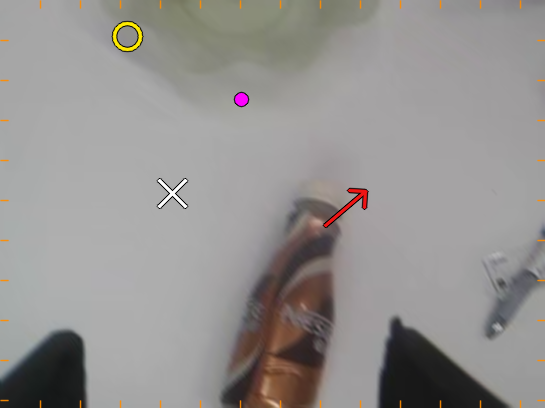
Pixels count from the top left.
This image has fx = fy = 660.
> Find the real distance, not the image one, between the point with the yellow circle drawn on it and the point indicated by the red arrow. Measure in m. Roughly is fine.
A string stretched from the point with the yellow circle drawn on it to the point indicated by the red arrow would measure 0.22 m.
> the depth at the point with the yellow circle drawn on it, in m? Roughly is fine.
The point with the yellow circle drawn on it lies at roughly 0.51 m from the camera.
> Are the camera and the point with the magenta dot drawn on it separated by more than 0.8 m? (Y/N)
N
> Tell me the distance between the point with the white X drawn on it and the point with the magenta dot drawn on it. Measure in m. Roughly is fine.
The point with the white X drawn on it and the point with the magenta dot drawn on it are 0.09 m apart.
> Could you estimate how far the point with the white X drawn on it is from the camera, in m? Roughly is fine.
Judging by eye, the point with the white X drawn on it is 0.48 m from the camera.
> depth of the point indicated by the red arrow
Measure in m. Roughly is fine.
The point indicated by the red arrow sits 0.50 m from the camera.
